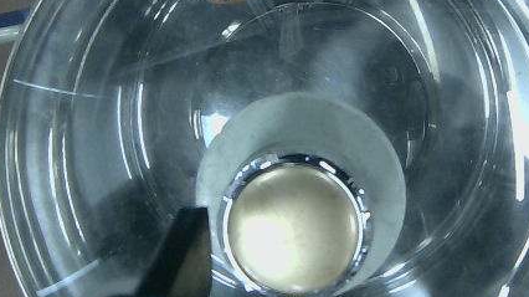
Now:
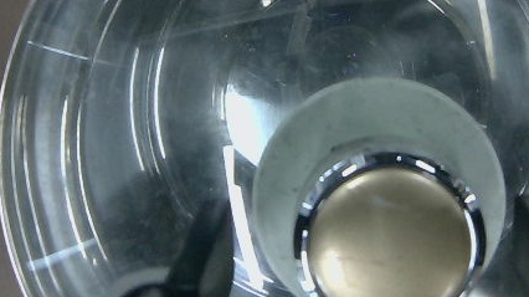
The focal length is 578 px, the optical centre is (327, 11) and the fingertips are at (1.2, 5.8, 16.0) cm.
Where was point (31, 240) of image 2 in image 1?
[29, 251]
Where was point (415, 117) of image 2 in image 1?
[322, 123]
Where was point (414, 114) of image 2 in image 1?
[321, 121]
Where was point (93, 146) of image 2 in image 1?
[81, 165]
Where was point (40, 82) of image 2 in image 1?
[27, 119]
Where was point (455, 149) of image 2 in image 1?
[357, 147]
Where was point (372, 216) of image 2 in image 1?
[277, 204]
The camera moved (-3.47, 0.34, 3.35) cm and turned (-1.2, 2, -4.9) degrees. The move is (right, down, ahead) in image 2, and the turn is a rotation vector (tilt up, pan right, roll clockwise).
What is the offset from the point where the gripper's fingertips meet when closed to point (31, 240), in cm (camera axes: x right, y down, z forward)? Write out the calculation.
Same point in image 1: (29, 251)
Lens distortion: small
Corrected for the turn = (29, 251) rotated by (1.2, -2, 4.9) degrees = (-14, 214)
Disparity in x = -14 − 31 = -45 px
Pixels from centre = -14 − 327 = -341 px
Depth = (focal length × move right − pixels from centre × move ahead) / disparity = (578 × (-3.47) − (-341) × 3.35) / (-45) = (-2005.66 − (-1142.35)) / (-45) = -863.31 / (-45) = 19.2 cm
Right of the camera = (x − centre x) × depth / focal length = (31 − 327) × 19.2 / 578 = -9.8 cm
Down from the camera = (y − centre y) × depth / focal length = (240 − 11) × 19.2 / 578 = 7.6 cm
Offset = (right, down, depth) − fingertips = (-9.8, 7.6, 19.2) − (1.2, 5.8, 16.0) = (-11.0, 1.8, 3.2) cm
Between the fingers? no
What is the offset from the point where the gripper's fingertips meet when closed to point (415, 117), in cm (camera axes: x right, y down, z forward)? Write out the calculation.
Same point in image 1: (322, 123)
Lens distortion: small
Corrected for the turn = (322, 123) rotated by (1.2, -2, 4.9) degrees = (293, 109)
Disparity in x = 293 − 415 = -122 px
Pixels from centre = 293 − 327 = -34 px
Depth = (focal length × move right − pixels from centre × move ahead) / disparity = (578 × (-3.47) − (-34) × 3.35) / (-122) = (-2005.66 − (-113.9)) / (-122) = -1891.76 / (-122) = 15.5 cm
Right of the camera = (x − centre x) × depth / focal length = (415 − 327) × 15.5 / 578 = 2.4 cm
Down from the camera = (y − centre y) × depth / focal length = (117 − 11) × 15.5 / 578 = 2.8 cm
Offset = (right, down, depth) − fingertips = (2.4, 2.8, 15.5) − (1.2, 5.8, 16.0) = (1.2, -3.0, -0.5) cm
Between the fingers? no
